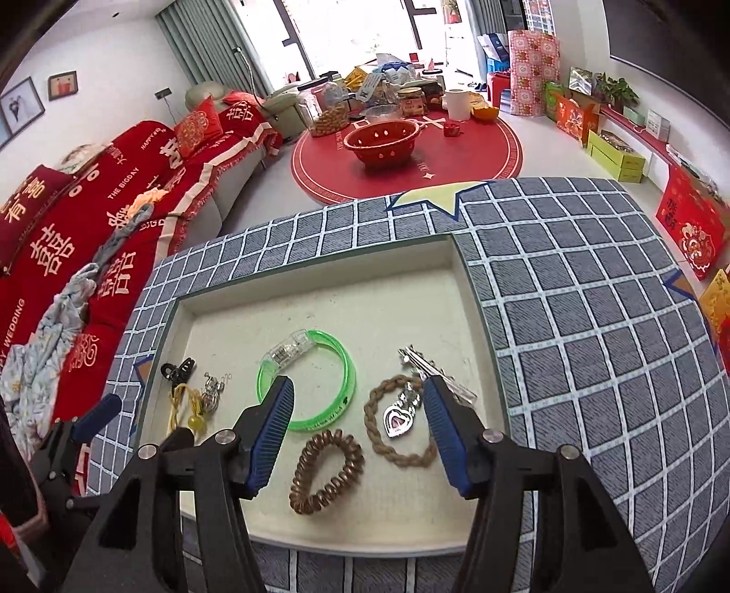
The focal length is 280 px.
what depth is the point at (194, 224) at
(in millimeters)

Roughly 1035 mm.

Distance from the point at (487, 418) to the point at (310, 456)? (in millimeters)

The distance is about 113 mm.

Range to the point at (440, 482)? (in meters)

0.141 m or so.

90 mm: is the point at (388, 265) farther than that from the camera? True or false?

True

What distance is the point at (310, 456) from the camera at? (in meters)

Looks like 0.159 m.

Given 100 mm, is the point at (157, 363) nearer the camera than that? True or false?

False

